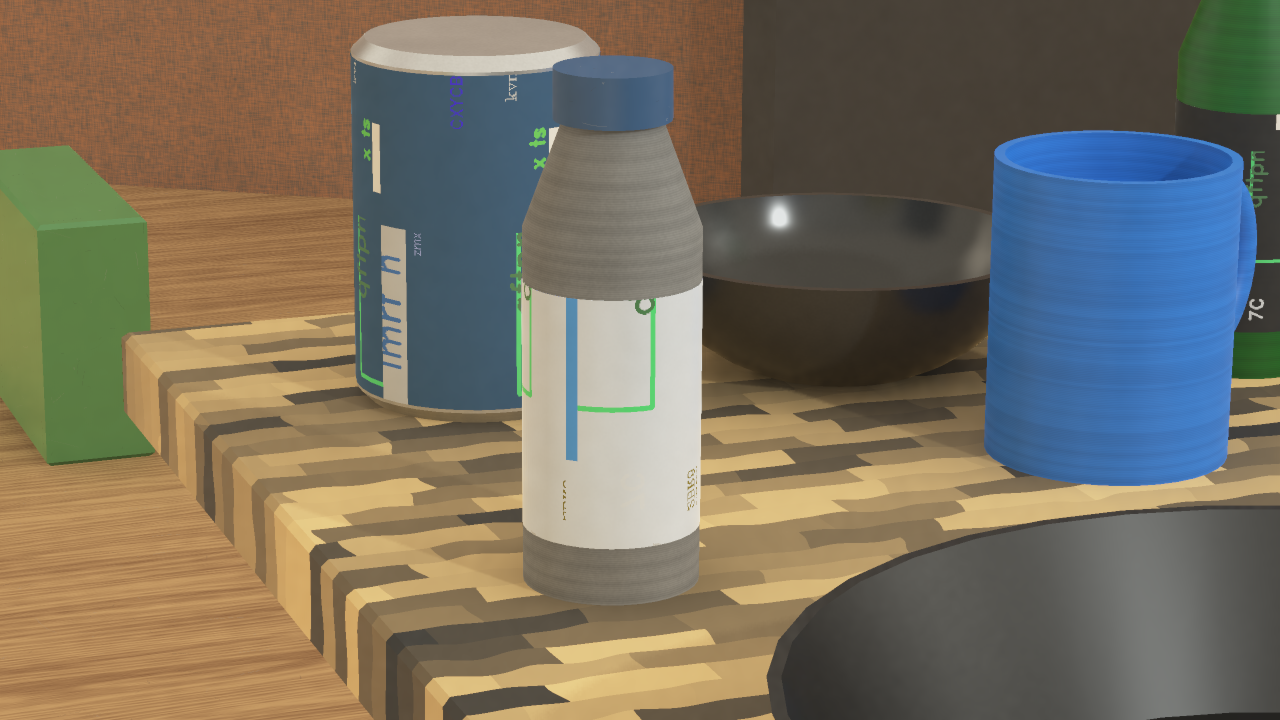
the mug seen at (1115, 305) to the can seen at (448, 205) dist: 195 millimeters
the bowl seen at (843, 257) vs the mug seen at (1115, 305) nearer: the mug
the spot at pixel (782, 93) camera depth: 3485 millimeters
foreground pick, the can seen at (448, 205) vs the bottle seen at (611, 345): the bottle
estimated 3D distance, the bottle seen at (611, 345) to the bowl seen at (843, 257): 291 millimeters
sensor-to-spot at pixel (1264, 154) distance: 1037 millimeters
dist the spot at pixel (347, 145) to the spot at pixel (878, 573): 3203 millimeters
